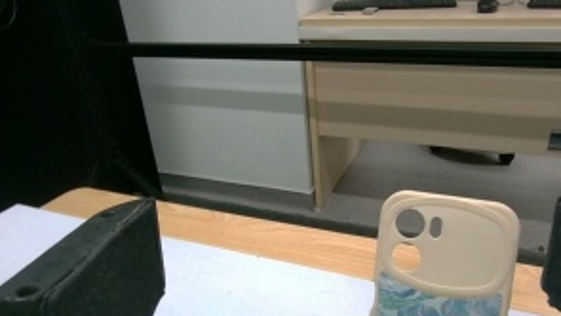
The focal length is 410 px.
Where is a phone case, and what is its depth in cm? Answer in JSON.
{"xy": [442, 309], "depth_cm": 25.0}
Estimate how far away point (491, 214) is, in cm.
23.7
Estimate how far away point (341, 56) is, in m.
1.07
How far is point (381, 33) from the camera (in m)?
1.27
